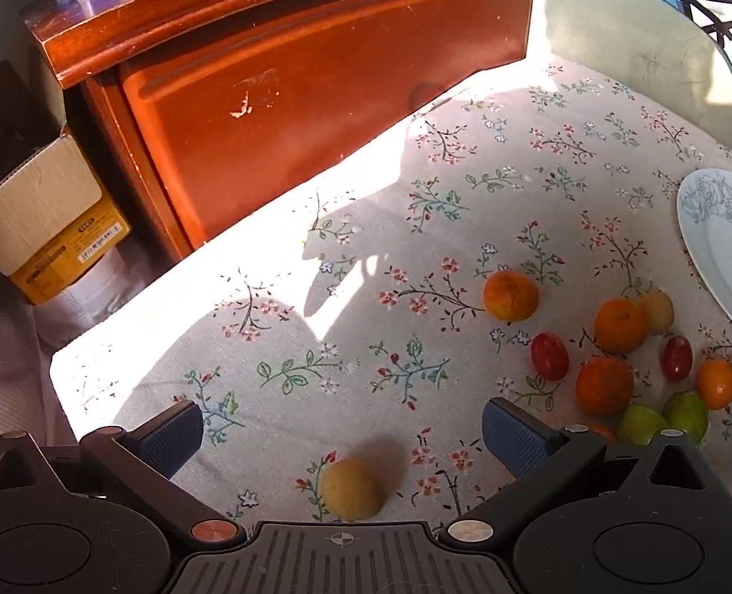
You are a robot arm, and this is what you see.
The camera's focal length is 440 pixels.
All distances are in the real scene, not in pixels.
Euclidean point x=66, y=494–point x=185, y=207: 9.6 inches
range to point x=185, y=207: 10.8 inches
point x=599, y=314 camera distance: 8.9 inches
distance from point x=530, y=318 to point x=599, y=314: 1.7 inches
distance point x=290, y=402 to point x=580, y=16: 19.6 inches
